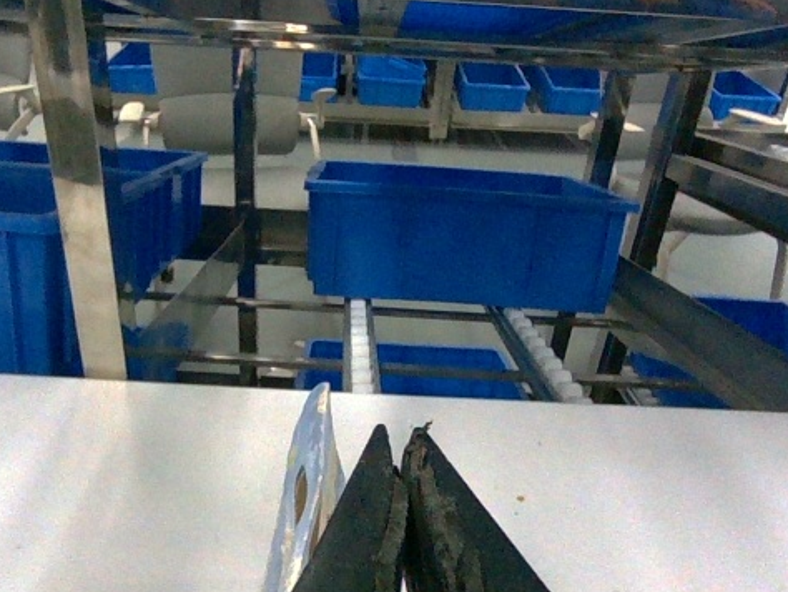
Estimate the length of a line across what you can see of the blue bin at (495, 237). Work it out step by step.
True size: about 42.3 cm
Edges: (310, 226), (619, 245)
Size in the image = sqrt((619 - 310)^2 + (245 - 226)^2) = 310 px
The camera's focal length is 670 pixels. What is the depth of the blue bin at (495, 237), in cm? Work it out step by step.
Distance = focal length * true size / size in the image = 670 * 42.3 / 310 = 91.4 cm
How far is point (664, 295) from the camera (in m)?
0.943
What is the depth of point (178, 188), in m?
1.029
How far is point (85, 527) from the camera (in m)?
0.438
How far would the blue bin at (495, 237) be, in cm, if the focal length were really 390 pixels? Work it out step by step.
Distance = focal length * true size / size in the image = 390 * 42.3 / 310 = 53.2 cm
